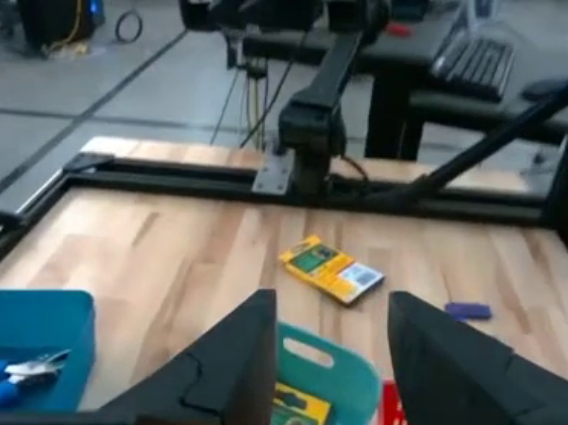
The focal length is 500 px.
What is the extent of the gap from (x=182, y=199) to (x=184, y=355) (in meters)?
0.681

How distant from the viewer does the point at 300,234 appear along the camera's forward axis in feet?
2.229

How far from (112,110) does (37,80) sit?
2.709ft

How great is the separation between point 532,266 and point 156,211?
0.516 m

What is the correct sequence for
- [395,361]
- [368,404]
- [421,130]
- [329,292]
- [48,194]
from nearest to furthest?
1. [395,361]
2. [368,404]
3. [329,292]
4. [48,194]
5. [421,130]

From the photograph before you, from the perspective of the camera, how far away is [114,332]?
0.511 meters

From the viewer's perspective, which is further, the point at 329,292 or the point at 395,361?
the point at 329,292

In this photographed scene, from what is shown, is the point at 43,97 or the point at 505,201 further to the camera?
the point at 43,97

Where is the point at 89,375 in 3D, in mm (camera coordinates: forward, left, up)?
(464, 184, -154)

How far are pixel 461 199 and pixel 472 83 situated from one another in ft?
1.093

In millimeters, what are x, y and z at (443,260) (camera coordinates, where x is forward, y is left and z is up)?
(648, -209, -64)

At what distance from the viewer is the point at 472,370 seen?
0.068 meters

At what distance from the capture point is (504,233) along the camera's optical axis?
0.709 meters

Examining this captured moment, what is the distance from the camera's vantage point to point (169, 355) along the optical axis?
19.28 inches

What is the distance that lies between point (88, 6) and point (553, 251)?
159.96 inches

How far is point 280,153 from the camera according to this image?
2.601 ft

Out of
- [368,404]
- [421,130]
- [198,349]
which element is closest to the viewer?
[198,349]

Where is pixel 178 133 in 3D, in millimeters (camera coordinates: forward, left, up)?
(2822, 597, 445)

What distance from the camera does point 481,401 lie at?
0.064m

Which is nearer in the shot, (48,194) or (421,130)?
(48,194)

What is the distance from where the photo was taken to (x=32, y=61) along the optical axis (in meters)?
3.768

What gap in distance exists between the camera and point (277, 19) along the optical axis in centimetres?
43.1

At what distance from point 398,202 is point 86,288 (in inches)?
17.22
